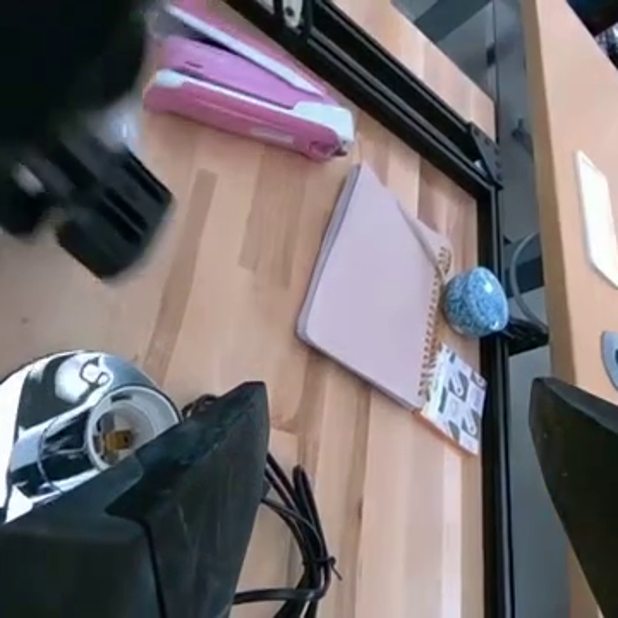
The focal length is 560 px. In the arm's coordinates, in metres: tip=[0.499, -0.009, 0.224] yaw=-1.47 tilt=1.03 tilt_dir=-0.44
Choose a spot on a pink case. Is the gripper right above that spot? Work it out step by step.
Pink case: at (246, 100)
Where the gripper would land: (56, 510)
Error right in the picture ~ 0.051 m
Error up in the picture ~ 0.268 m
Picture right, in the arm's axes = (cos(yaw), sin(yaw)) = (cos(-1.47), sin(-1.47)) = (0.101, -0.995)
Picture up, in the arm's axes = (-sin(yaw), cos(yaw)) = (0.995, 0.101)
Move = error right * picture right + error up * picture up = 0.051 * (0.101, -0.995) + 0.268 * (0.995, 0.101) = (0.272, -0.024) m
Goal = tip + move = (0.499, -0.009) + (0.272, -0.024) = (0.771, -0.033) m
Distance to move = sqrt(0.272**2 + (-0.024)**2) = 0.273 m
Lined up (within 0.02 m)? 0.273 >= 0.02, so no
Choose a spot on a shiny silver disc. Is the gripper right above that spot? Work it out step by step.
Shiny silver disc: at (57, 445)
Where the gripper would land: (56, 510)
Error right in the picture ~ -0.007 m
Error up in the picture ~ 0.028 m
Picture right, in the arm's axes = (cos(yaw), sin(yaw)) = (cos(-1.47), sin(-1.47)) = (0.101, -0.995)
Picture up, in the arm's axes = (-sin(yaw), cos(yaw)) = (0.995, 0.101)
Move = error right * picture right + error up * picture up = -0.007 * (0.101, -0.995) + 0.028 * (0.995, 0.101) = (0.027, 0.010) m
Goal = tip + move = (0.499, -0.009) + (0.027, 0.010) = (0.526, 0.001) m
Distance to move = sqrt(0.027**2 + 0.010**2) = 0.029 m
Lined up (within 0.02 m)? 0.029 >= 0.02, so no
